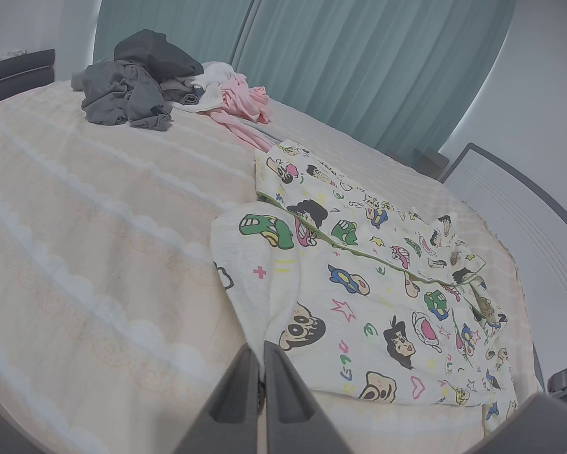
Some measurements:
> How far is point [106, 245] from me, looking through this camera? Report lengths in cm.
Approx. 11.7 cm
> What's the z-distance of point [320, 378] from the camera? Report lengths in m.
Approx. 0.103 m
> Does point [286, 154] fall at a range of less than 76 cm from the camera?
Yes
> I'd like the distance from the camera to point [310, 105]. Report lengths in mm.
Approx. 1368 mm
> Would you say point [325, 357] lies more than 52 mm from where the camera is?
Yes
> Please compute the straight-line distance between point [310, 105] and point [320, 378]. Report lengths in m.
Approx. 1.618 m
